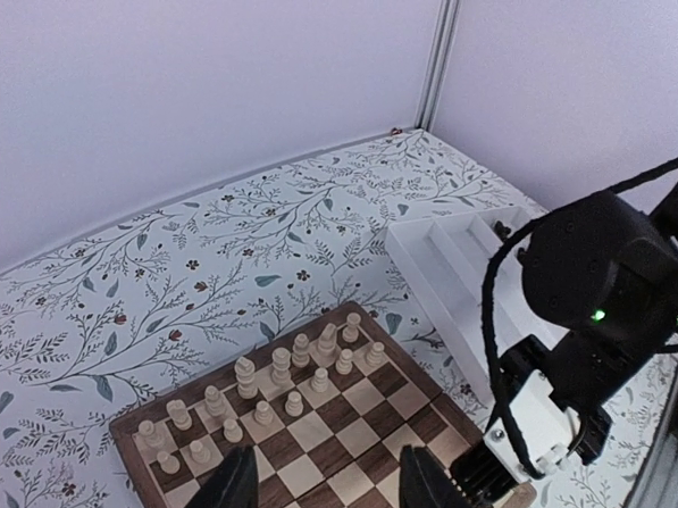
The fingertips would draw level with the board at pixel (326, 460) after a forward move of 14 cm.
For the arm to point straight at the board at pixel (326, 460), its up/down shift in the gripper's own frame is 19 cm down.
